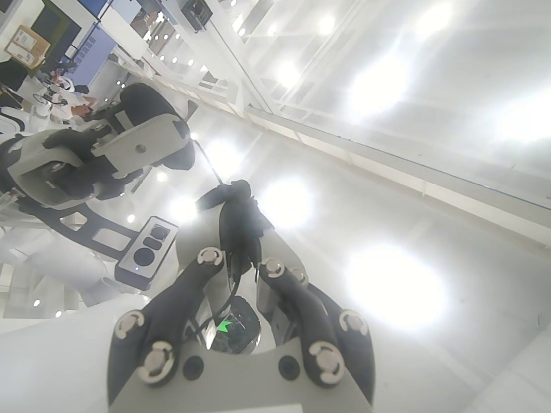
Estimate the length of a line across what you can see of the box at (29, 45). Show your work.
True span ≈ 24.2 cm
Edges: (19, 61), (37, 34)
Span in pixels = √((37 - 19)² + (61 - 34)²) = 32 px
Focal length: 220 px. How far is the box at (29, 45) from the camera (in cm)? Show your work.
Distance = focal length × true span / span in pixels = 220 × 24.2 / 32 = 166.4 cm
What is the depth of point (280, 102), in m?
4.885
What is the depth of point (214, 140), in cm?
576.0
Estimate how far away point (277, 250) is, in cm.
10.5
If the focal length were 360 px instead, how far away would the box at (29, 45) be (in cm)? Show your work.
Distance = focal length × true span / span in pixels = 360 × 24.2 / 32 = 272.2 cm
